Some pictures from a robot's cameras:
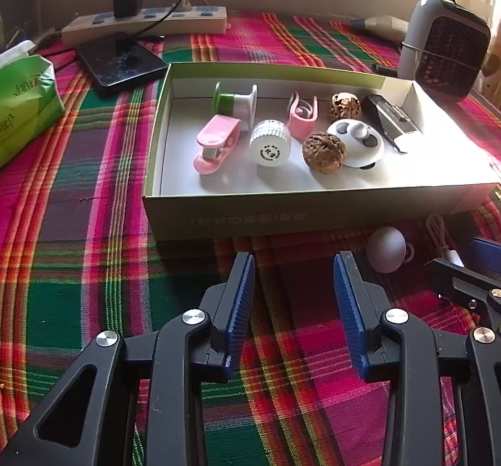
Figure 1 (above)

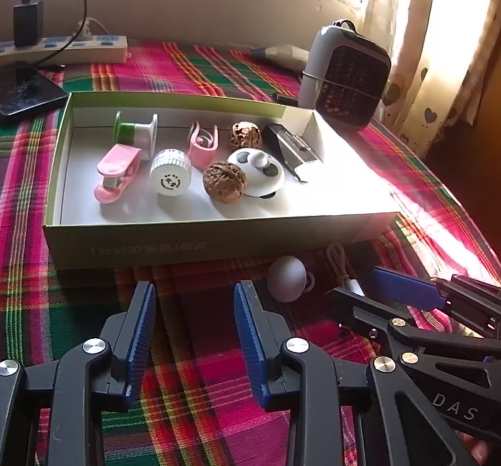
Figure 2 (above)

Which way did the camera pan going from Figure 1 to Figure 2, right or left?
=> right
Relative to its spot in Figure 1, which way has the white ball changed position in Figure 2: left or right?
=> left
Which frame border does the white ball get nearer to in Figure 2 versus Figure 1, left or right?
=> left
